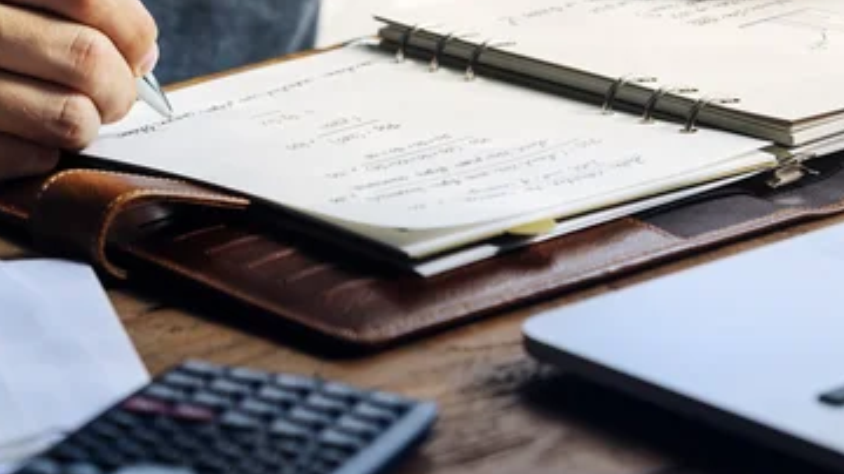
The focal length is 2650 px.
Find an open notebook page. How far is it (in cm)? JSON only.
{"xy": [413, 146], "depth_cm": 75.4}
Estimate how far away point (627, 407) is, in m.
0.611
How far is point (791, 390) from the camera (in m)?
0.586
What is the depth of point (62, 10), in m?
0.773
